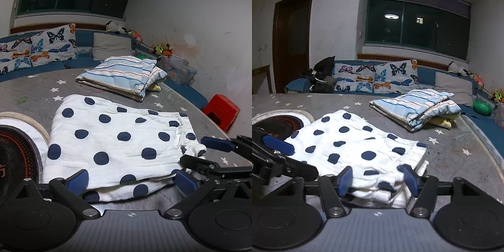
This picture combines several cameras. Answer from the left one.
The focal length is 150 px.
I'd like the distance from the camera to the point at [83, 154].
6.7 in.
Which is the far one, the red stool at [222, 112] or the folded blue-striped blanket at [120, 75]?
The red stool, I'd say.
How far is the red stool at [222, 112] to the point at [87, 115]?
It comes to 52.1 in.
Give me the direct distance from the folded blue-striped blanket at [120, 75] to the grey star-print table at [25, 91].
Roughly 10.3 in in a straight line.
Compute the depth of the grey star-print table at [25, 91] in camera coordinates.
Estimated at 11.8 in.
